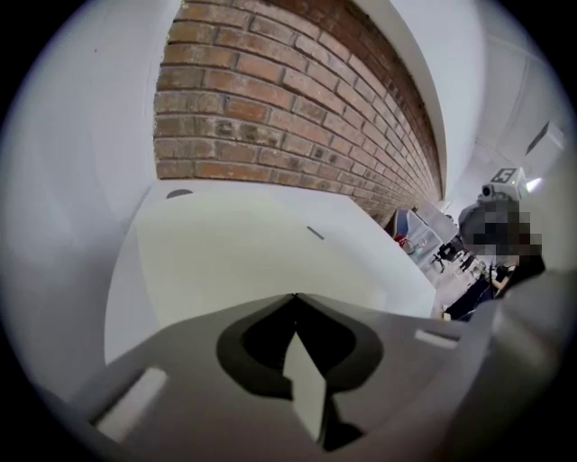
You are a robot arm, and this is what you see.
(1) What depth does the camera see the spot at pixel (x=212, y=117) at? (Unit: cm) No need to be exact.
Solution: 25 cm from the camera.
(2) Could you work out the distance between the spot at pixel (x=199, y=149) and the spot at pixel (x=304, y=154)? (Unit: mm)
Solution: Looks like 329 mm.
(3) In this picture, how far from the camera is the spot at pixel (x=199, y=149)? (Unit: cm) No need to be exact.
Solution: 29 cm from the camera.
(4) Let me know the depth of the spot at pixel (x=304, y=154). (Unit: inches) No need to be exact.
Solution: I'd estimate 17 in.
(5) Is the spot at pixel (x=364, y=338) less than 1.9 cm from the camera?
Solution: No
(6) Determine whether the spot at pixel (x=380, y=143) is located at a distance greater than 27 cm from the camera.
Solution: Yes
